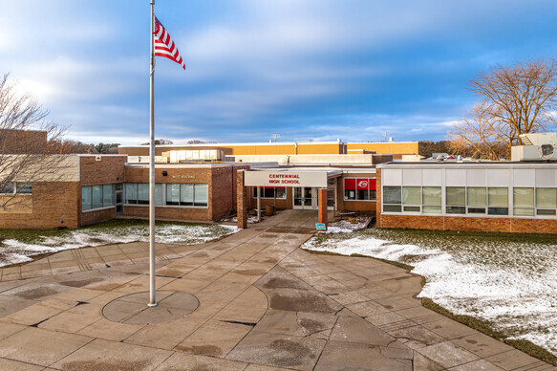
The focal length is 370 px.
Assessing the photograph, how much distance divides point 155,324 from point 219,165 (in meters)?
20.2

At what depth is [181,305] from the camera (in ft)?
37.6

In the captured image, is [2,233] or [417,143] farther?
[417,143]

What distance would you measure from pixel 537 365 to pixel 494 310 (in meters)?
3.10

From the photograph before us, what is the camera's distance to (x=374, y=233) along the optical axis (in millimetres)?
23113

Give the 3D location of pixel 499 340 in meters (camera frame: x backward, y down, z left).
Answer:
(-9.11, 3.73, -5.31)

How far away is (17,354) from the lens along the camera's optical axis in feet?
27.2

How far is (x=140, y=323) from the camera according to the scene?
1003 centimetres

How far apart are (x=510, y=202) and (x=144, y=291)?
21412 millimetres

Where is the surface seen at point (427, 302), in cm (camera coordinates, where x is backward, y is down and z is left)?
(-1169, 363, -462)

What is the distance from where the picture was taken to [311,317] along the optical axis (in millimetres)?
10618

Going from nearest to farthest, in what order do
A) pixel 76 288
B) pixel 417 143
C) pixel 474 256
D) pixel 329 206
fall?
1. pixel 76 288
2. pixel 474 256
3. pixel 329 206
4. pixel 417 143

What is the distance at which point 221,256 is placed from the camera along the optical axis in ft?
58.8

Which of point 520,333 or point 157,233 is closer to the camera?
point 520,333

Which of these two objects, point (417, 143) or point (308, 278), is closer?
point (308, 278)

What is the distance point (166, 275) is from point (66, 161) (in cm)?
1527

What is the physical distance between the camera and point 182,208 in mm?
28735

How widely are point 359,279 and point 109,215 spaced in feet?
70.5

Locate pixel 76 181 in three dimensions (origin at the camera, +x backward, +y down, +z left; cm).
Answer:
(-2510, -29, 1377)

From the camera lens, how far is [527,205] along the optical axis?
2262 cm

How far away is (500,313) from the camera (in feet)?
35.2

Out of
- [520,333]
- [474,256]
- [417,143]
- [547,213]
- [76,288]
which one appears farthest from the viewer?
[417,143]

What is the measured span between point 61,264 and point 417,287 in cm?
1473
